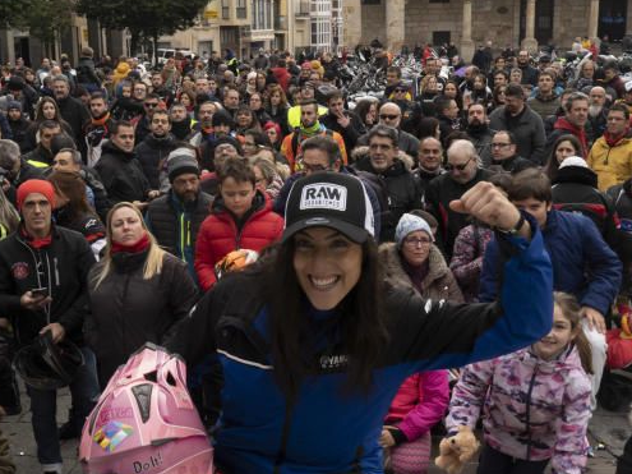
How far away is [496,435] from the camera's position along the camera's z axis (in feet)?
14.4

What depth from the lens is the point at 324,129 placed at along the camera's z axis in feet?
33.6

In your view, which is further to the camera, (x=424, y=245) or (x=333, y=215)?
(x=424, y=245)

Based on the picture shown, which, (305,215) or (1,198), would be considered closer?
(305,215)

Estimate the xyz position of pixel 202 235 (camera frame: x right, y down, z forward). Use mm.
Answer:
(-737, -7, 6169)

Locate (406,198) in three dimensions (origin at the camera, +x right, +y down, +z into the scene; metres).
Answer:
(0.72, -0.30, 7.62)

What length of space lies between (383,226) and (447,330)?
4723 millimetres

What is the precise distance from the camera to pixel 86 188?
6840 millimetres

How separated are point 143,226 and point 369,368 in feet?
10.1

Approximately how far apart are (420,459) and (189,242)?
303cm

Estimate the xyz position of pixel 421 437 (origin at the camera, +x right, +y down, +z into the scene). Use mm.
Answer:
(526, 998, 4726)

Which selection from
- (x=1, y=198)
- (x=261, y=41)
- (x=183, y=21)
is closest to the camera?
(x=1, y=198)

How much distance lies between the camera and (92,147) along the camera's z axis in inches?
462

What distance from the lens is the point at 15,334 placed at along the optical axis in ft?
19.3

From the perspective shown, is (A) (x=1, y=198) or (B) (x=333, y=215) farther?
(A) (x=1, y=198)

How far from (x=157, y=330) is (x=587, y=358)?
2.34 metres

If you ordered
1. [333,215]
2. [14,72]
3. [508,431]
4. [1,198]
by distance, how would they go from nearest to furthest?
[333,215] < [508,431] < [1,198] < [14,72]

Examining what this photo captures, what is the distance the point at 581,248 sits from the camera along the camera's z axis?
573cm

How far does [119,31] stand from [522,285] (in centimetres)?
4391

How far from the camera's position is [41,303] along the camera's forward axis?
223 inches

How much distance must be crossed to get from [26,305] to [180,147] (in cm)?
314

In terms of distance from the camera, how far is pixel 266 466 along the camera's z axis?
2.76 metres

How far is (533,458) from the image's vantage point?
4.35m
